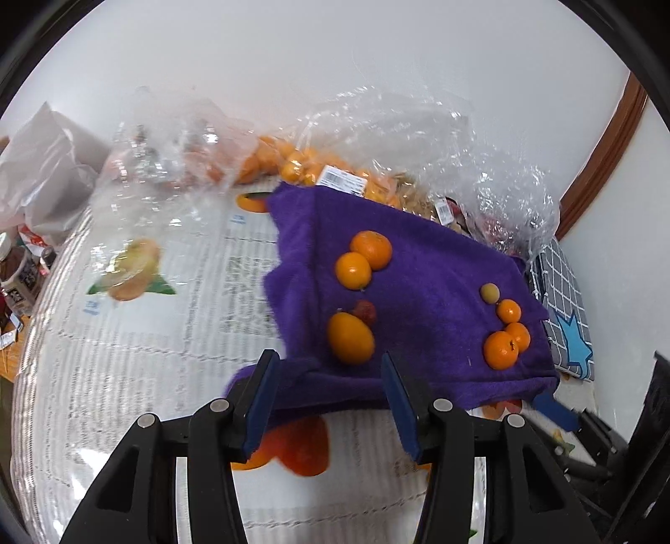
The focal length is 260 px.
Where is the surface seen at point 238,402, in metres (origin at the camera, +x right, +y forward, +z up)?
(-0.031, 0.077, -0.038)

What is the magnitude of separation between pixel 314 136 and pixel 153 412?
0.343m

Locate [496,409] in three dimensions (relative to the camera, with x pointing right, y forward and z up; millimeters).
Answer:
(177, 212, -128)

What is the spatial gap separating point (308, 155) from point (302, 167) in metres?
0.020

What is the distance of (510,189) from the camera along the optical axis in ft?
1.046

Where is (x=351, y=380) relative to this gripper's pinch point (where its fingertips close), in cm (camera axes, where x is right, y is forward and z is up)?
(1.4, 2.2, -2.1)

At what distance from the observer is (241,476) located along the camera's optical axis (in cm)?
12.5

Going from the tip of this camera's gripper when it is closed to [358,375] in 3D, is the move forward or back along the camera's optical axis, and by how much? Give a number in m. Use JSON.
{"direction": "forward", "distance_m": 0.058}

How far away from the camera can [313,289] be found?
0.632ft

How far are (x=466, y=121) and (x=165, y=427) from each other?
0.522 metres

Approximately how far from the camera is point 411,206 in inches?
13.12

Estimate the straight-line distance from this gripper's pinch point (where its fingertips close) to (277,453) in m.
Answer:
0.080

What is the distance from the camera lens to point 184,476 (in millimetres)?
112

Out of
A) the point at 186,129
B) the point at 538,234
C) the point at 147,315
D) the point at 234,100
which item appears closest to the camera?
the point at 147,315

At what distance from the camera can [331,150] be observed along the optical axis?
12.07 inches

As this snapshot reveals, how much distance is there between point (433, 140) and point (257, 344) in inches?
14.61

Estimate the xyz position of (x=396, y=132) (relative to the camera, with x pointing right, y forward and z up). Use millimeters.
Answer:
(96, 316, 230)

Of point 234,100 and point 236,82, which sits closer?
point 236,82

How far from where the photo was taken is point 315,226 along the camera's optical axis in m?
0.234

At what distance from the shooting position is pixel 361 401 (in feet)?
0.562

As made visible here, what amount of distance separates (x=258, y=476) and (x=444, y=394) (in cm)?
14.2

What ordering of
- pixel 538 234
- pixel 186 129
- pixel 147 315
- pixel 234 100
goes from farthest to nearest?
pixel 538 234 → pixel 234 100 → pixel 186 129 → pixel 147 315

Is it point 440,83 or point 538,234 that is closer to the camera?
point 440,83

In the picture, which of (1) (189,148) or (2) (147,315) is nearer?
(2) (147,315)

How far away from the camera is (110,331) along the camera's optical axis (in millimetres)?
143

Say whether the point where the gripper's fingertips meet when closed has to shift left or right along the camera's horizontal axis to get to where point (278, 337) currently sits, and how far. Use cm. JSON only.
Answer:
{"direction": "left", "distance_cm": 3.9}

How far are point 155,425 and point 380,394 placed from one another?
135 mm
